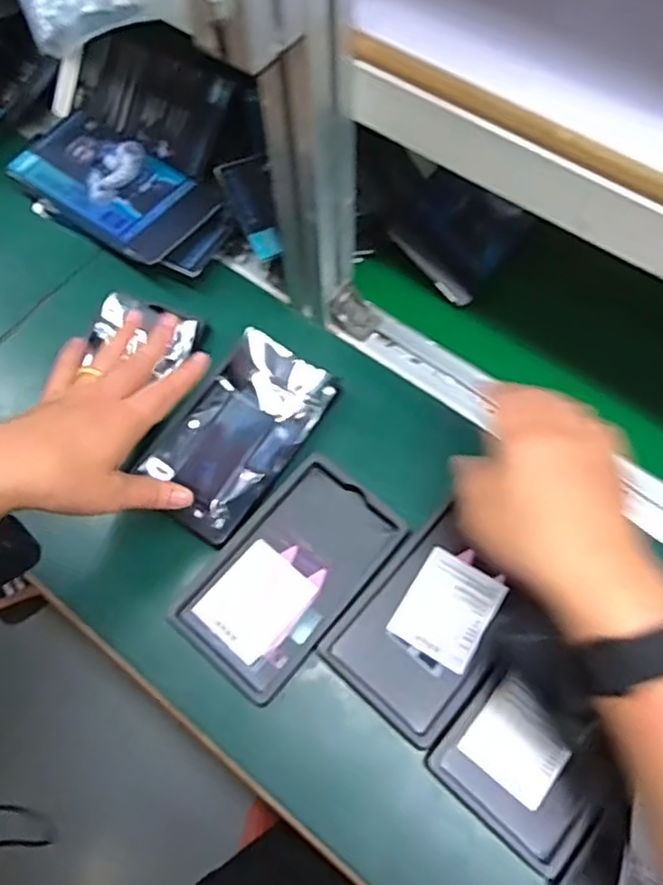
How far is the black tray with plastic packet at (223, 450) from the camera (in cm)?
51.1
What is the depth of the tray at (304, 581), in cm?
46.8
